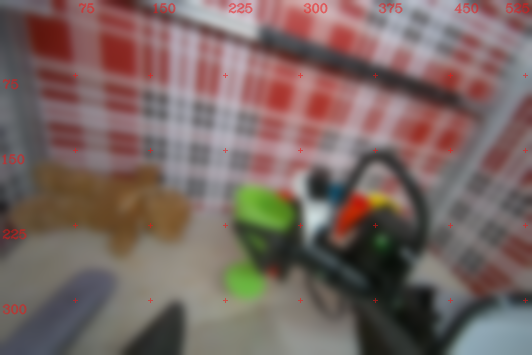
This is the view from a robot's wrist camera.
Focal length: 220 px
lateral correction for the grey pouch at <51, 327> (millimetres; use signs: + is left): 293
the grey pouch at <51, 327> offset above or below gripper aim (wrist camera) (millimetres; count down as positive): 205
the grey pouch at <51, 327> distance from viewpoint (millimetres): 299
